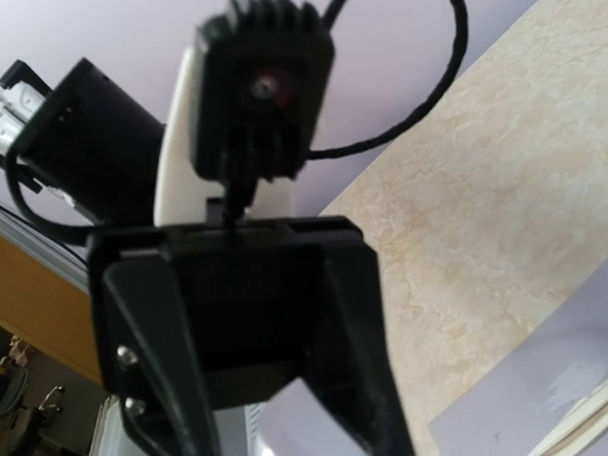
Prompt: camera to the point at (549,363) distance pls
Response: The point at (549,363) has a depth from the camera of 33.2 cm.

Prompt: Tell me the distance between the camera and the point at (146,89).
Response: In camera coordinates, the point at (146,89) has a depth of 69.2 cm.

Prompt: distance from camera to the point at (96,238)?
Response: The camera is separated from the point at (96,238) by 15.5 cm.

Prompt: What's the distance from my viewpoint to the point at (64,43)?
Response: The point at (64,43) sits 64.0 cm from the camera.

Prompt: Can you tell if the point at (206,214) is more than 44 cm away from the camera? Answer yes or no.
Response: no

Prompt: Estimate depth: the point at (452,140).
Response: Measured from the camera, the point at (452,140) is 62.3 cm away.

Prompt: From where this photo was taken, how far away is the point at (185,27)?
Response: The camera's distance to the point at (185,27) comes out to 65.9 cm.

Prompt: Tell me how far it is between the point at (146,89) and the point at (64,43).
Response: In the real scene, the point at (146,89) and the point at (64,43) are separated by 13.8 cm, point to point.

